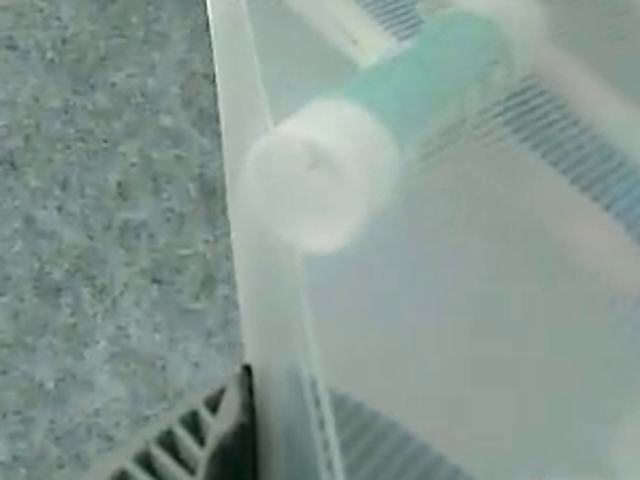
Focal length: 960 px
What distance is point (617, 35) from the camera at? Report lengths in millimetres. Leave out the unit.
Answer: 259
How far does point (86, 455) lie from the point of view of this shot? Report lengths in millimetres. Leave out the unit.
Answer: 266
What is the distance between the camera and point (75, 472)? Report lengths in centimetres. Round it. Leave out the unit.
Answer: 27
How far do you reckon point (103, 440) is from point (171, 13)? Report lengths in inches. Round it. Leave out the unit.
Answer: 5
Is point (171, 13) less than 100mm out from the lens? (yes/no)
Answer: no
